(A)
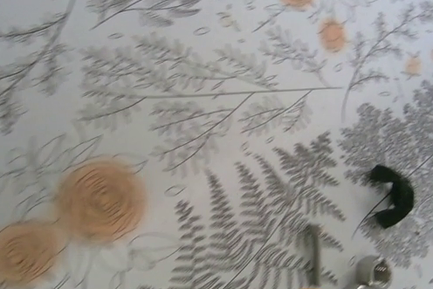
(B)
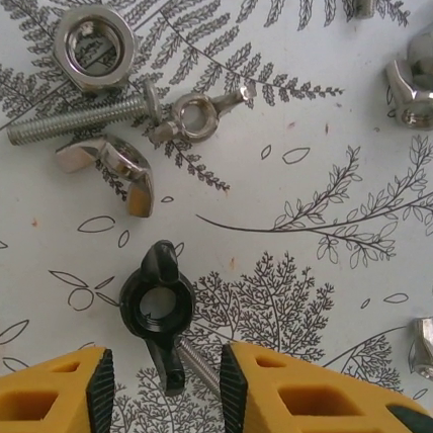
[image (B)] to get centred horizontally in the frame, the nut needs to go right.
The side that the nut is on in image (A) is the right.
